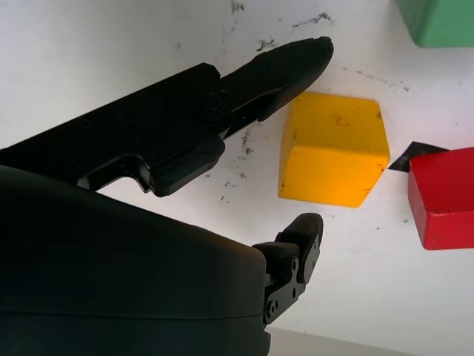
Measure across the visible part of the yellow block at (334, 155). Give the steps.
Physical size: about 6.2 cm
Endpoints: (329, 204), (342, 96)
Size in pixels = sqrt((342 - 329)^2 + (204 - 96)^2) = 109 px
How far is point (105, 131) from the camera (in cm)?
7.5
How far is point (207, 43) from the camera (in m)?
0.152
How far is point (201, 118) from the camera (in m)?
0.085
